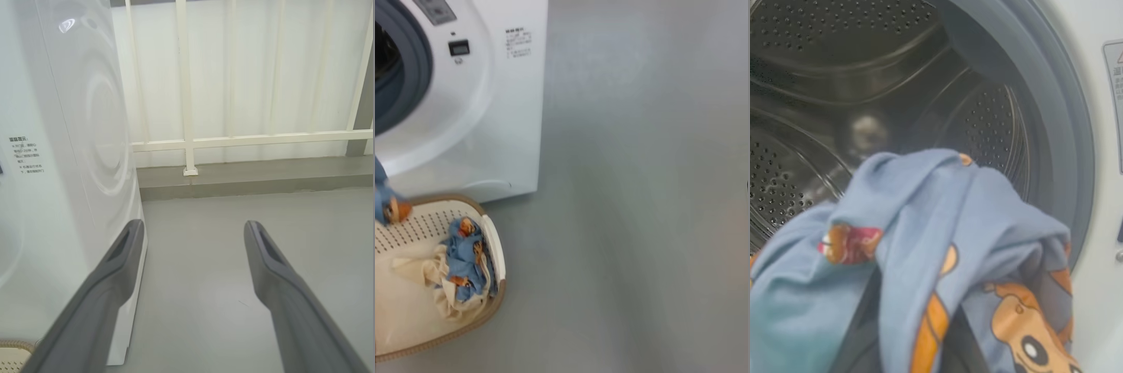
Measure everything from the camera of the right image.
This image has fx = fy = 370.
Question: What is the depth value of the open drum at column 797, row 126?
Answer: 21.8 in

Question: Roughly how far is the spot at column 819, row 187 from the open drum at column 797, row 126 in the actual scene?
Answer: 3.8 in

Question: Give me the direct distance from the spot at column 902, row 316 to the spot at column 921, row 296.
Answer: 0.2 in

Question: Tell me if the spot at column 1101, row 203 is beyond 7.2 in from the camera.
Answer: Yes

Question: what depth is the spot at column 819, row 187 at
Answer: 22.9 in

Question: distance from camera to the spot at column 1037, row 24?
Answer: 8.4 in

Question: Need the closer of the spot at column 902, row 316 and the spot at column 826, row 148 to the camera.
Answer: The spot at column 902, row 316

